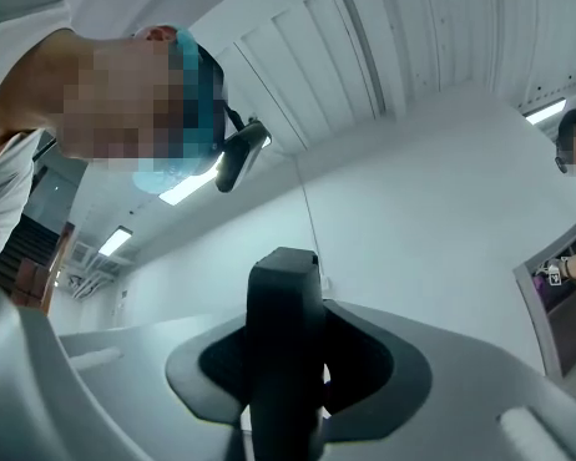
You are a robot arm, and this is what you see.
real distance pixel x=407, y=57 to pixel x=365, y=216 = 4 ft
front-most of pixel x=173, y=310, pixel x=344, y=198 = Pixel x=344, y=198
distant one of pixel x=148, y=242, pixel x=407, y=57 = Pixel x=148, y=242
line length pixel x=173, y=310 to pixel x=466, y=247 = 9 ft
